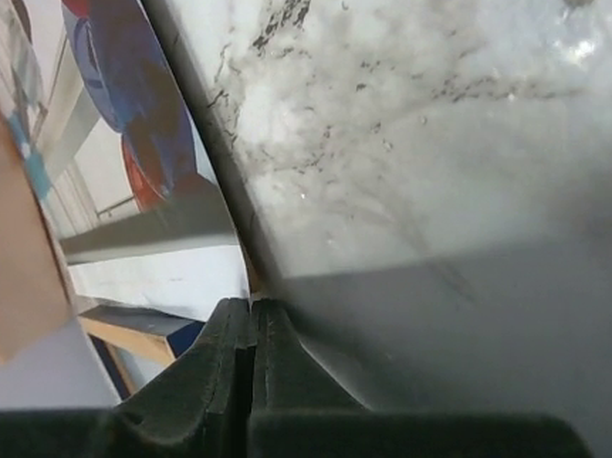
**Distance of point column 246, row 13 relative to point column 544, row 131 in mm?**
62 millimeters

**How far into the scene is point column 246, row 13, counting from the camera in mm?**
103 millimeters

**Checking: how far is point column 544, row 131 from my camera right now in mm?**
64 millimeters

